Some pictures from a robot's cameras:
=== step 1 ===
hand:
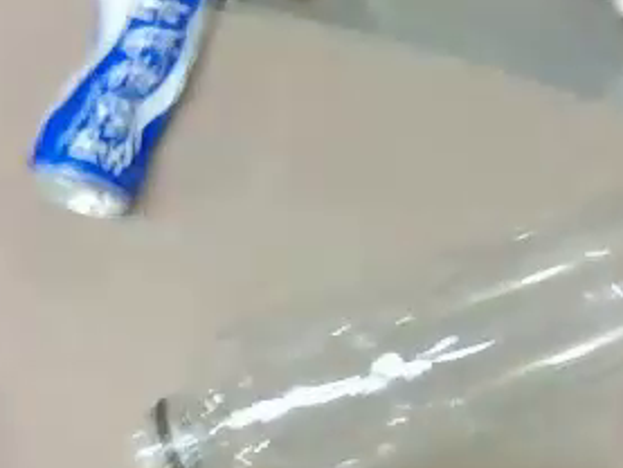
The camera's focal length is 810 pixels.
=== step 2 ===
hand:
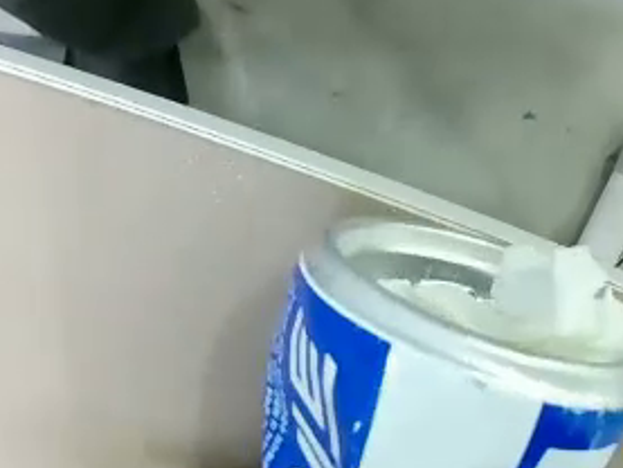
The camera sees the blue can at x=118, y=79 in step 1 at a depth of thirty-seven centimetres.
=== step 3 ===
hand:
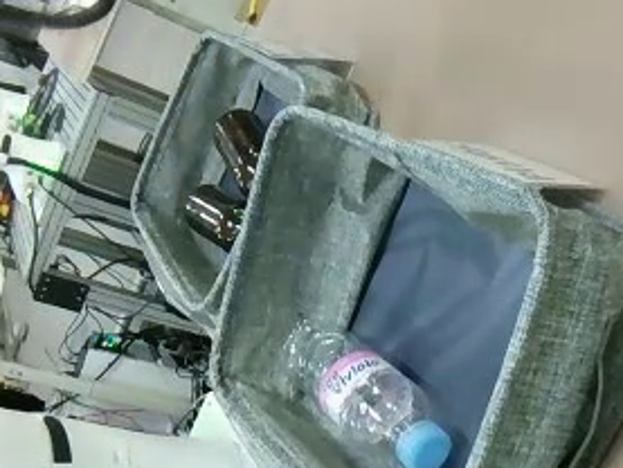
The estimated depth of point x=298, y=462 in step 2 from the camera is ten centimetres.
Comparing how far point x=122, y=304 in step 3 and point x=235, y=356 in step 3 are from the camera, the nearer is point x=235, y=356 in step 3.
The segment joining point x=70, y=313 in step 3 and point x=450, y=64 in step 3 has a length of two hundred eleven centimetres.
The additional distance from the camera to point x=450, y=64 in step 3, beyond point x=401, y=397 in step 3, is twelve centimetres.
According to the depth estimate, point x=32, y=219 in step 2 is fourteen centimetres from the camera.
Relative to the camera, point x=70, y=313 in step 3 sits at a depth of two hundred fifty centimetres.
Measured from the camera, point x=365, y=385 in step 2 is nine centimetres away.
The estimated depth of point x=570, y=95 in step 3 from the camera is fifty centimetres.
